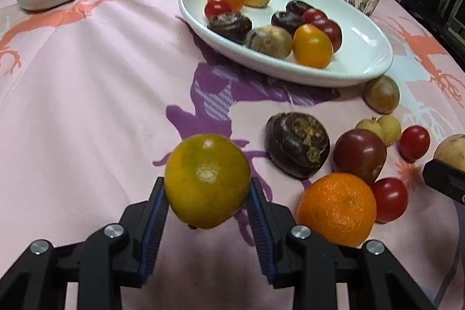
### More than 3.4 in wide: is that true of the greenish-yellow citrus fruit?
No

### Out of the greenish-yellow citrus fruit and the white plate, which is closer in?
The greenish-yellow citrus fruit

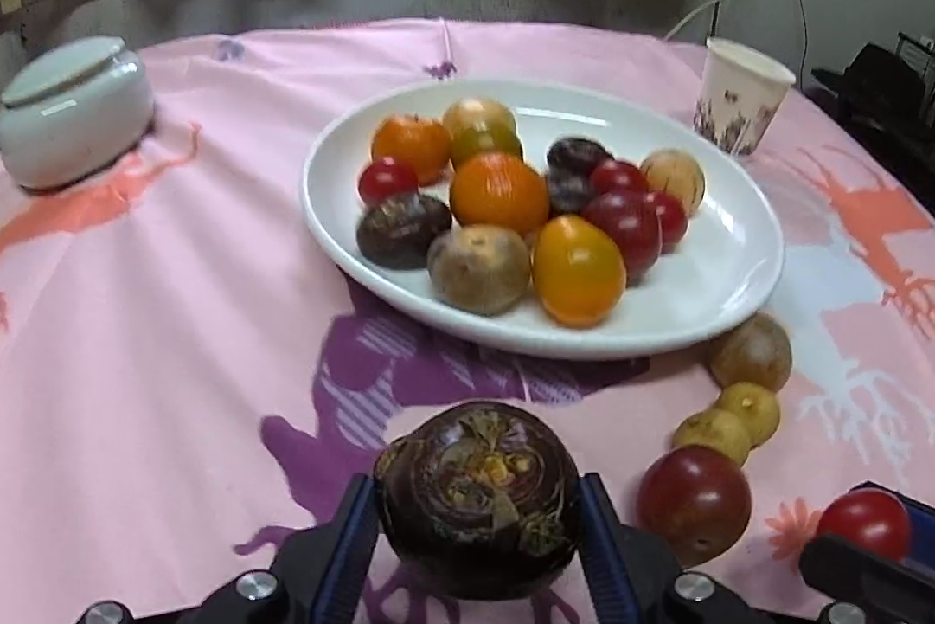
### Out of the paper cup and the dark purple-brown round fruit at (473, 527), which is closer in?
The dark purple-brown round fruit

